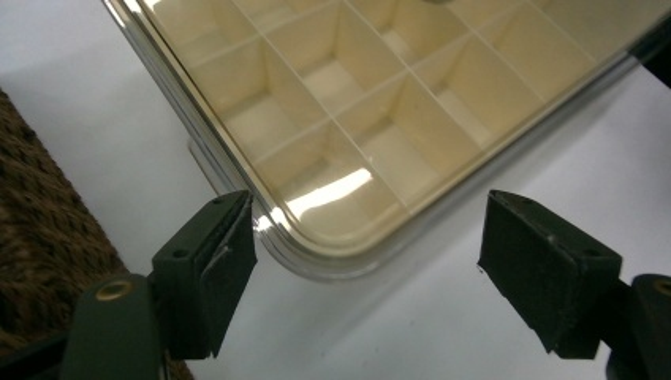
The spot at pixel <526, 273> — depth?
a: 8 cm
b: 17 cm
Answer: a
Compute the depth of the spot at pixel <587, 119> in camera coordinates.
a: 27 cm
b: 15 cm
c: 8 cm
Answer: a
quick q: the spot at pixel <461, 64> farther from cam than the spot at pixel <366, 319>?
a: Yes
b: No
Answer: a
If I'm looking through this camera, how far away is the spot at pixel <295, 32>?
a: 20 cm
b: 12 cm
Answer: a
